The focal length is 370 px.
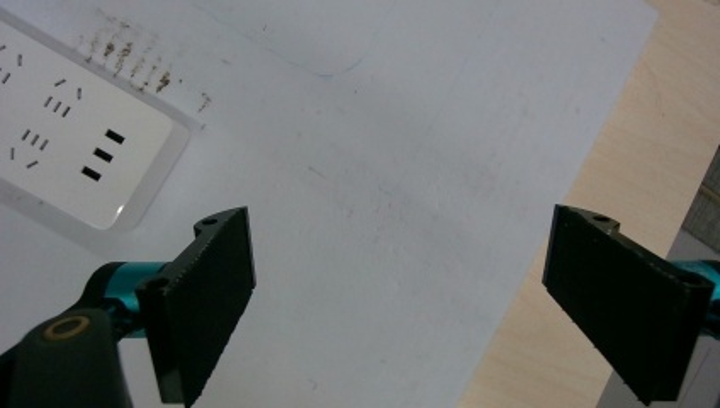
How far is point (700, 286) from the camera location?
0.06 metres

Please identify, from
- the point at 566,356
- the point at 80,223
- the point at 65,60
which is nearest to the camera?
the point at 65,60

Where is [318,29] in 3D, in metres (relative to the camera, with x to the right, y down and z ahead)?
(-0.031, -0.132, 0.281)

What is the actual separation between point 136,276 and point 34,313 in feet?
0.85

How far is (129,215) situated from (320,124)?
0.14 m

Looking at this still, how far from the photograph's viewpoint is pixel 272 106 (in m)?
0.28

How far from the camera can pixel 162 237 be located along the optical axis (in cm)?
26.4

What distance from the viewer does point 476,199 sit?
0.28 meters

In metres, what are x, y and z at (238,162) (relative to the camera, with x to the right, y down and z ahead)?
(-0.089, -0.030, 0.271)

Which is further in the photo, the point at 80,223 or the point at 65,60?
the point at 80,223

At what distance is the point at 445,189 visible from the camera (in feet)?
0.93

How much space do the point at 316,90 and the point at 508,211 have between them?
0.17 m

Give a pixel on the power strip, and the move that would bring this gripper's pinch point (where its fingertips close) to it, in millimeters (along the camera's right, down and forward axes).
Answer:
[80,141], offset (-188, -46, 123)

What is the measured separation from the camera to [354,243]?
0.901ft

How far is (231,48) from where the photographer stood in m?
0.27

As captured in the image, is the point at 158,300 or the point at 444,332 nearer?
the point at 158,300

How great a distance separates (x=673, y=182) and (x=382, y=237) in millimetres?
256

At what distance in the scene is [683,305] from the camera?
6.3 cm
